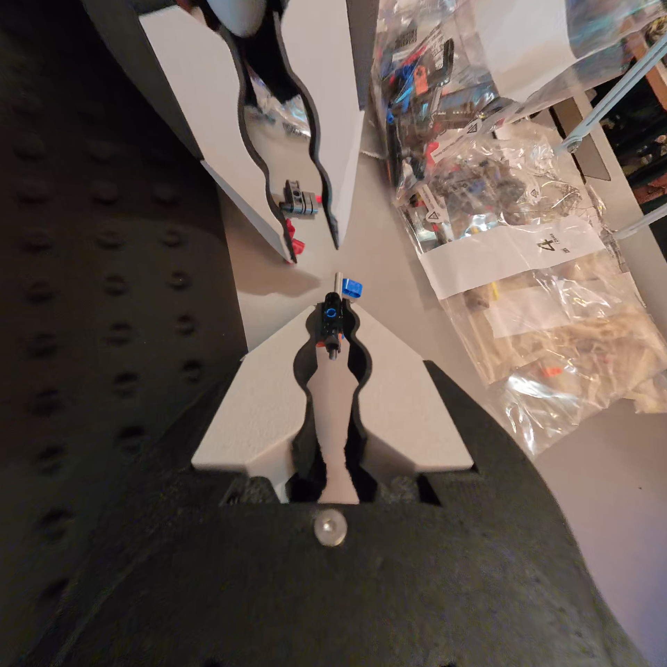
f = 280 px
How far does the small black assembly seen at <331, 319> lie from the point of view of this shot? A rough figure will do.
13 centimetres
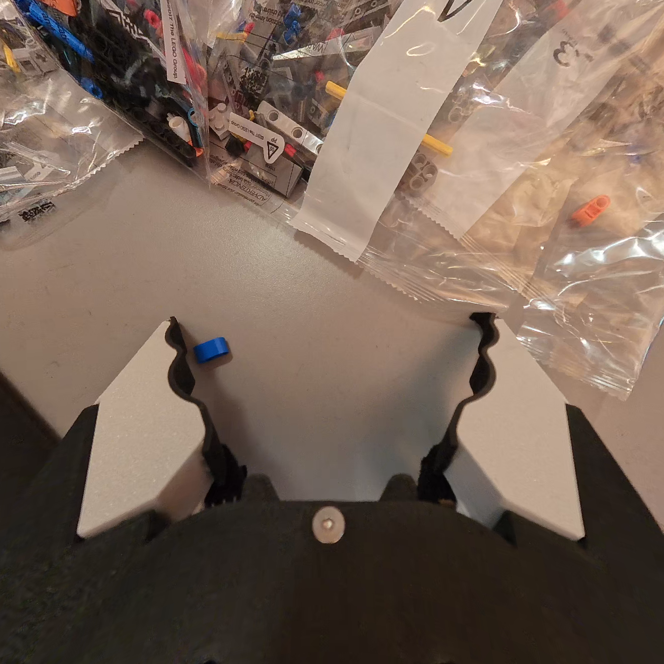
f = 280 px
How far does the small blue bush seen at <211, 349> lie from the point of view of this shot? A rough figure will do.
13 centimetres
